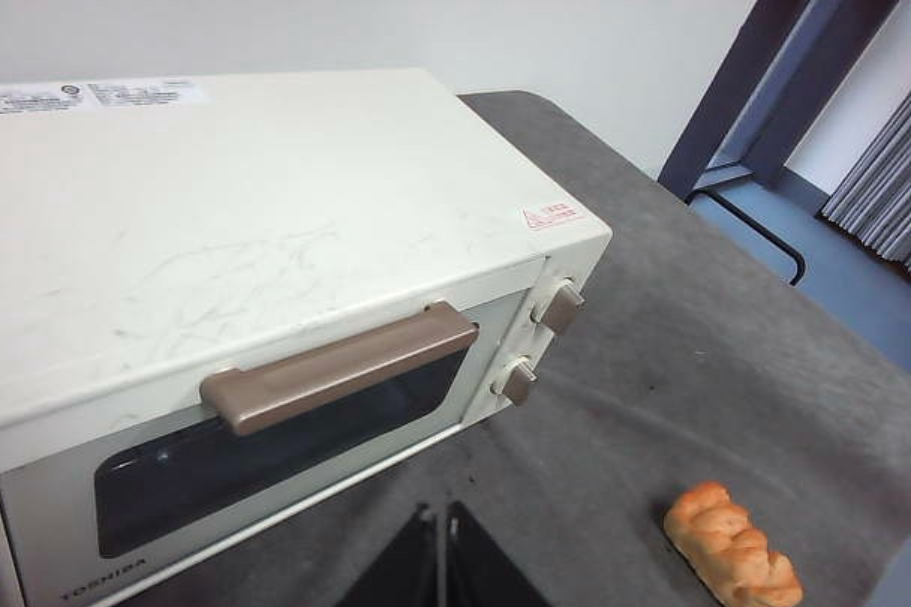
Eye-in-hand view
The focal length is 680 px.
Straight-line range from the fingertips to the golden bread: 448 millimeters.
